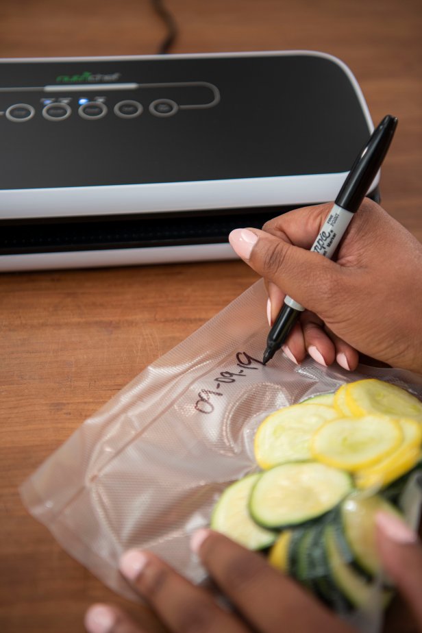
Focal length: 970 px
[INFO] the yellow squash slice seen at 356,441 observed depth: 455 mm
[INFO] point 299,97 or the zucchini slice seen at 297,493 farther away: Point 299,97
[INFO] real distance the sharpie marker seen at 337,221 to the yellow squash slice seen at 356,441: 114 mm
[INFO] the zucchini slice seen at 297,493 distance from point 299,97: 272 mm
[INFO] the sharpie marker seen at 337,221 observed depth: 493 mm
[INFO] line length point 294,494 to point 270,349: 102 mm
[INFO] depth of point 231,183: 538 mm
